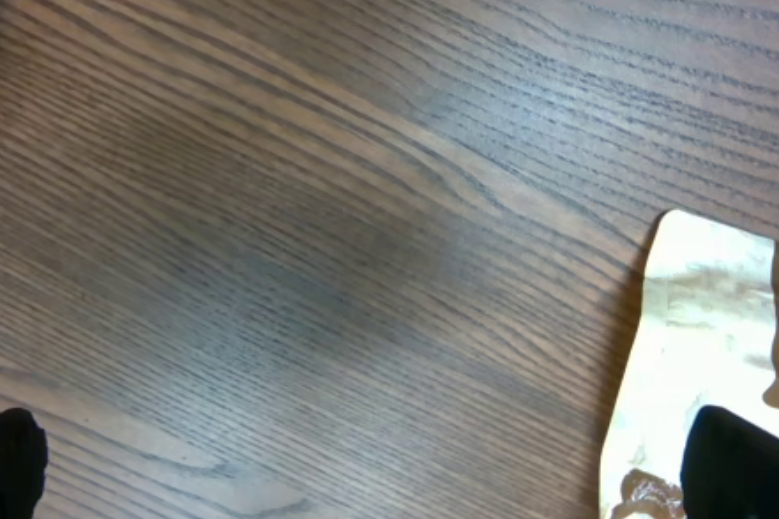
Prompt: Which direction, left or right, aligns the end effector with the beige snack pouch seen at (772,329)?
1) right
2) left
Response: 1)

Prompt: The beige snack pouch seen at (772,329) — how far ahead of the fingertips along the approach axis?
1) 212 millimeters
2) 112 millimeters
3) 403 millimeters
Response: 2)

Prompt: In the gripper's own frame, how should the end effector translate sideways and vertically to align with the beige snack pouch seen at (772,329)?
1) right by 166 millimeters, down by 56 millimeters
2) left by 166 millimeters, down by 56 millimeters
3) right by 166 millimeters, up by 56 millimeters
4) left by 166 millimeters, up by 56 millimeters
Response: 1)

